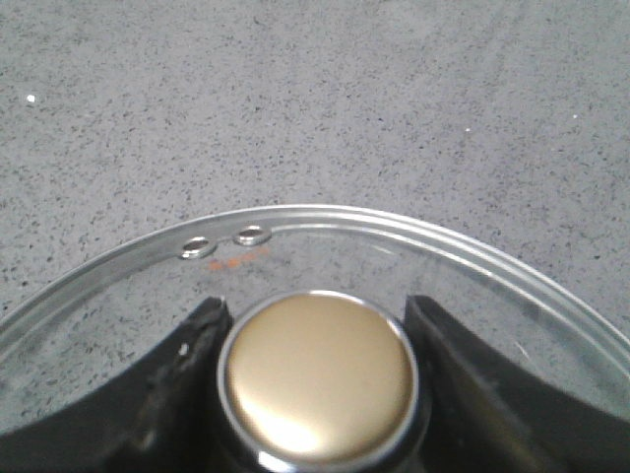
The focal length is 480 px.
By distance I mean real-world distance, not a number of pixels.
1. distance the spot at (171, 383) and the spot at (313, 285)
roughly 14.4 cm
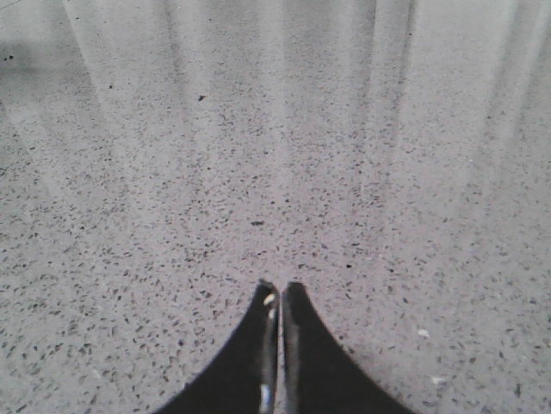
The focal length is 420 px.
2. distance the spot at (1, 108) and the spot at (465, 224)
roughly 33.0 cm
